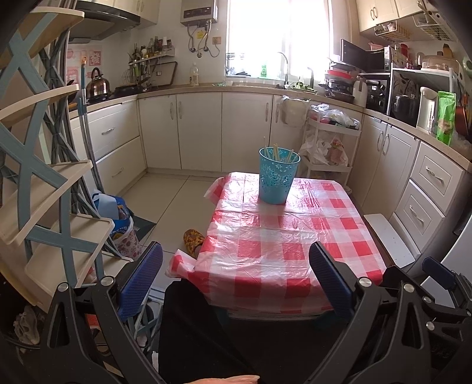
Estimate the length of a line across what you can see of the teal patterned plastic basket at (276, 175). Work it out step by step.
Real size: about 10.6 cm
Edge pixels: (259, 174), (293, 180)
Size in pixels = sqrt((293 - 259)^2 + (180 - 174)^2) = 35 px
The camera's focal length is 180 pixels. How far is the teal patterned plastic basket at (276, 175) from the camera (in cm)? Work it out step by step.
Depth = focal length * real size / size in pixels = 180 * 10.6 / 35 = 54.5 cm
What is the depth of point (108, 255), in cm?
46.1
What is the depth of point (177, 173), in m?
1.60
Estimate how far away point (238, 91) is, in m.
1.16
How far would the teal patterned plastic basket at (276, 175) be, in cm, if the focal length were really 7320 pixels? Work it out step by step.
Depth = focal length * real size / size in pixels = 7320 * 10.6 / 35 = 2216.9 cm
